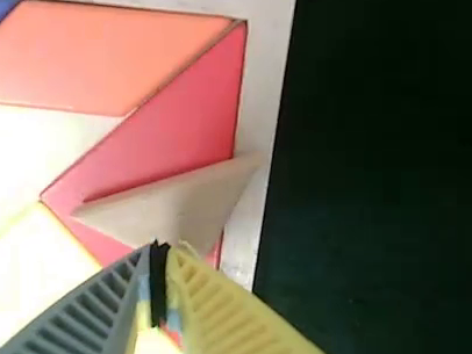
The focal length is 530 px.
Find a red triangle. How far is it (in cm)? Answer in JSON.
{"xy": [179, 132], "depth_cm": 12.9}
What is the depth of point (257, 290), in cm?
14.8
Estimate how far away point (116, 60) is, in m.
0.12
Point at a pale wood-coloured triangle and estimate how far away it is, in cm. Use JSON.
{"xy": [187, 206], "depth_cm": 13.3}
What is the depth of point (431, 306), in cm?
14.3
